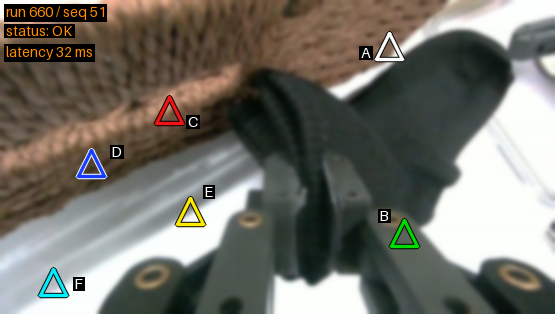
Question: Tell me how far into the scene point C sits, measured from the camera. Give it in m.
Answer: approximately 0.10 m

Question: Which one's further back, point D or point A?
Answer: point A

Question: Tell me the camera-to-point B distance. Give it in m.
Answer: approximately 0.06 m

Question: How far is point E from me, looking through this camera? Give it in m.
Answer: approximately 0.15 m

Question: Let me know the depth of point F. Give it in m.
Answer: approximately 0.12 m

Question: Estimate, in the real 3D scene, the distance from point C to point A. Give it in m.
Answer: approximately 0.16 m

